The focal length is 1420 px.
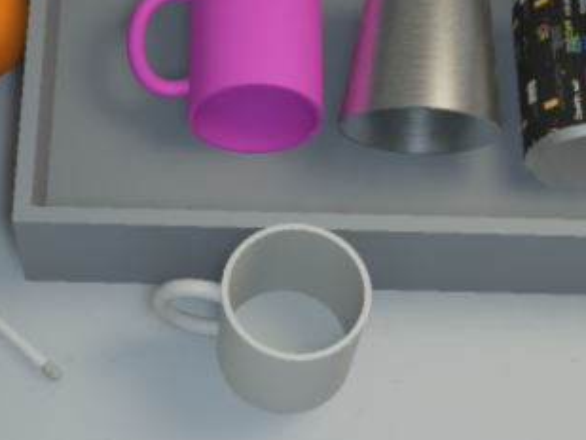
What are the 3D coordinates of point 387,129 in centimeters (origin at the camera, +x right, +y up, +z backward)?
(5.6, 5.3, -84.5)

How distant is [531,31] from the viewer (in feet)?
2.720

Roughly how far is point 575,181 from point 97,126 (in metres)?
0.280

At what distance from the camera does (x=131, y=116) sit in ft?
2.778

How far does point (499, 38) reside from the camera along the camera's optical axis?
892mm

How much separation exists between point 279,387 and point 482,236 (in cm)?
13.2

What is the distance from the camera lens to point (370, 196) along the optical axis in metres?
0.835

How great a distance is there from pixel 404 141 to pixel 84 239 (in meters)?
0.210

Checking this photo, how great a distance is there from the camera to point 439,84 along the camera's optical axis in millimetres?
766

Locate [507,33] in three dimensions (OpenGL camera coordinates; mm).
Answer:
(132, 115, -894)

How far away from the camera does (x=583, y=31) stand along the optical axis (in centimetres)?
80.9

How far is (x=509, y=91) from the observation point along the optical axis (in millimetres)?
875

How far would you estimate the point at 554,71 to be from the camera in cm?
80.6
